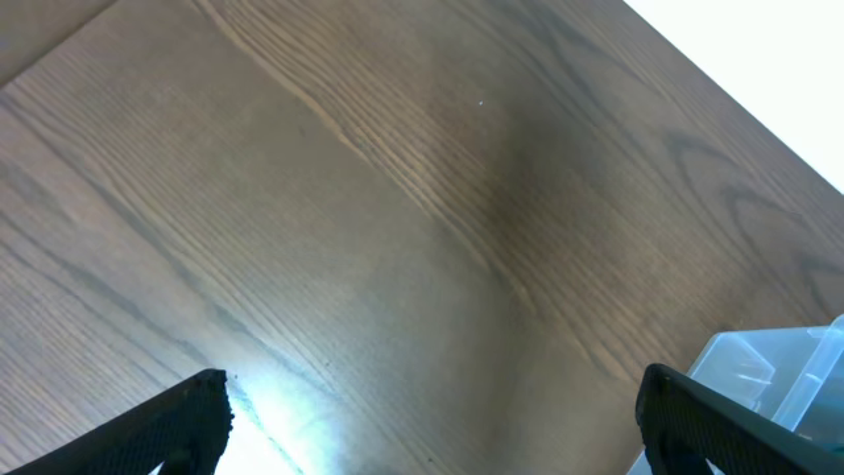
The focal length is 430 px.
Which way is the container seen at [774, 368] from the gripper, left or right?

Right, as far as I can tell.

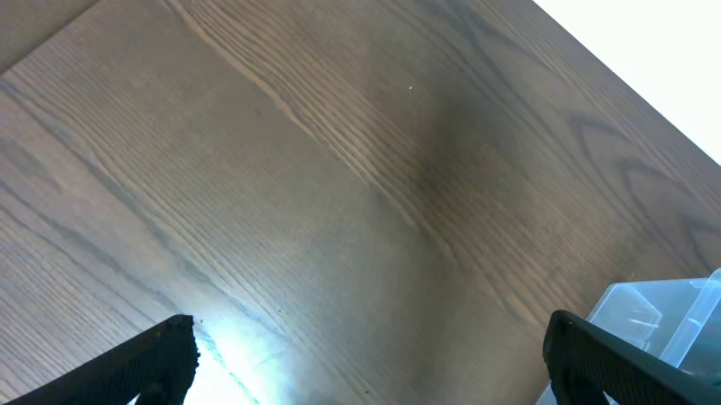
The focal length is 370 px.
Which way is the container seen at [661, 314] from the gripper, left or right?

Right, as far as I can tell.

